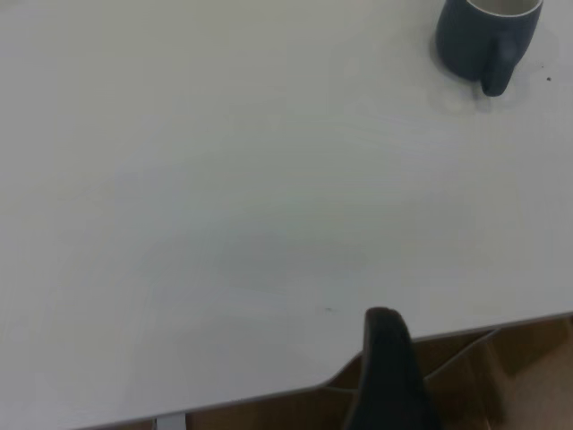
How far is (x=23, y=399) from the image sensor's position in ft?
1.451

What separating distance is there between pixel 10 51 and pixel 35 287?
275 mm

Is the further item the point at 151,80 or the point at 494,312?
the point at 151,80

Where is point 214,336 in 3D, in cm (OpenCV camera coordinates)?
(-6.6, 9.7, 46.3)

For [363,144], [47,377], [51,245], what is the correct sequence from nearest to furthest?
[47,377] → [51,245] → [363,144]

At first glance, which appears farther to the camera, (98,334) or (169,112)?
(169,112)

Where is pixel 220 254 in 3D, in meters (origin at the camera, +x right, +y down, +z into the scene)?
(-0.065, 0.030, 0.493)

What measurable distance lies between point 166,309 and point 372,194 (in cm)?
21.5

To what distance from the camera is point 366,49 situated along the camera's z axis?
594 millimetres

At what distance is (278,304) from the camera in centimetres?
47.4

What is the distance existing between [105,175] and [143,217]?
0.199 ft

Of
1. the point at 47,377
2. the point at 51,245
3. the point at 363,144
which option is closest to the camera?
the point at 47,377

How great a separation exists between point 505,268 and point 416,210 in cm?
9.2

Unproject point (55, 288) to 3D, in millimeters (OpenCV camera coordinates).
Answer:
(-206, 58, 480)

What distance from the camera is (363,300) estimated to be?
0.476 m

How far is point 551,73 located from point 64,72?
0.511m

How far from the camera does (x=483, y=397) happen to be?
115.5 centimetres

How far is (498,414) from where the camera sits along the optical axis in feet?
3.743

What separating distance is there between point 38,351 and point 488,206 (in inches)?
16.34

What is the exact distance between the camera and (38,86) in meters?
0.572

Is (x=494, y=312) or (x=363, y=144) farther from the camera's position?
(x=363, y=144)

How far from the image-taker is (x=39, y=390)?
0.445m

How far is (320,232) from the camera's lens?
50.3 cm
